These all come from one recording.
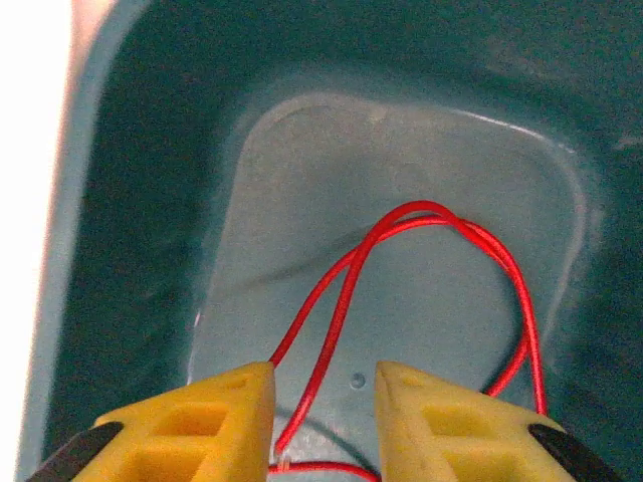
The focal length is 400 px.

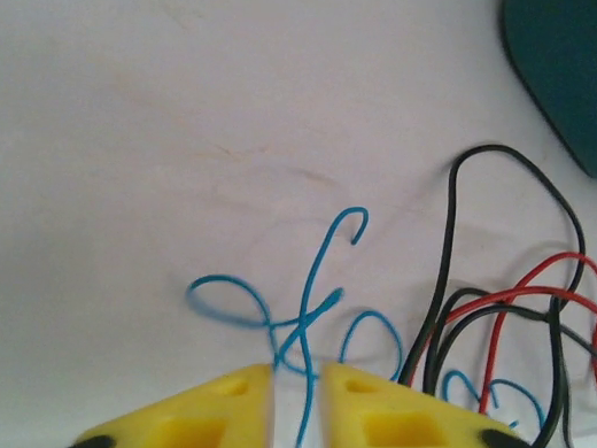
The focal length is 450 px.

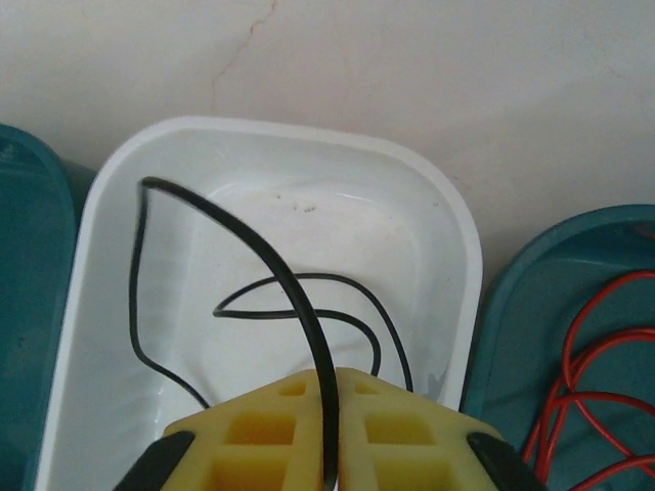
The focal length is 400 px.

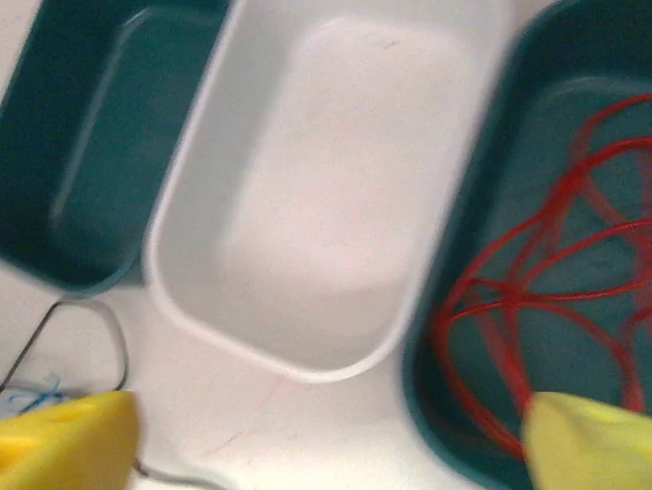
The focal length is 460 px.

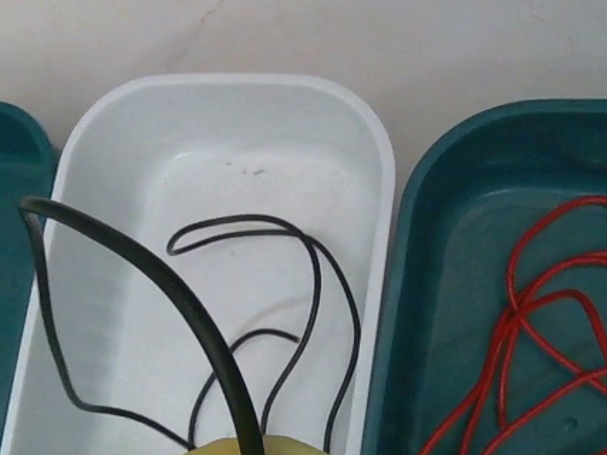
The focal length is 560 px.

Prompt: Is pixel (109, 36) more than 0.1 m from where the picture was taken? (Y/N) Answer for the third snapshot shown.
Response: Y.

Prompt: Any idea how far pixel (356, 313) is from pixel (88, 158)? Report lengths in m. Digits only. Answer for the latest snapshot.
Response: 0.157

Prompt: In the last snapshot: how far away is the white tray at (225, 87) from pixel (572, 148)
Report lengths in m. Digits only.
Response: 0.153

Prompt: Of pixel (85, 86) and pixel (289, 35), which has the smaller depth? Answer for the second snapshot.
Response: pixel (85, 86)

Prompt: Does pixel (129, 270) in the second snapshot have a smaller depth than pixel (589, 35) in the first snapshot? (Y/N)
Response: N.

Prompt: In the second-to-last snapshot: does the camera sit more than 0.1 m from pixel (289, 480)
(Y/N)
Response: Y.

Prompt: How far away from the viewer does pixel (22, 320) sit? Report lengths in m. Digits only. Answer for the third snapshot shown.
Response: 0.247

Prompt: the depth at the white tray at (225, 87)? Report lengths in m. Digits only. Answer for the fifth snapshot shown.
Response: 0.263

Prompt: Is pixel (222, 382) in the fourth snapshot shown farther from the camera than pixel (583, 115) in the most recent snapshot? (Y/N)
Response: Y.

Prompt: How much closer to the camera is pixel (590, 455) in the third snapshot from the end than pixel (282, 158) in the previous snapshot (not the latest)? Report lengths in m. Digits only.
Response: 0.139

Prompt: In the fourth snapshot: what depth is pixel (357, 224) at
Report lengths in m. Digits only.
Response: 0.304

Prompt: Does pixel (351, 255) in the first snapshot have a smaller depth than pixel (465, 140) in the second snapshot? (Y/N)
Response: Y.

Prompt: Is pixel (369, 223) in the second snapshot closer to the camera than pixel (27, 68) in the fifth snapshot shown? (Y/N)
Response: Y.

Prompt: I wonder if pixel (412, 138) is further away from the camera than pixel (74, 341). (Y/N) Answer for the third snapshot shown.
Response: Y.

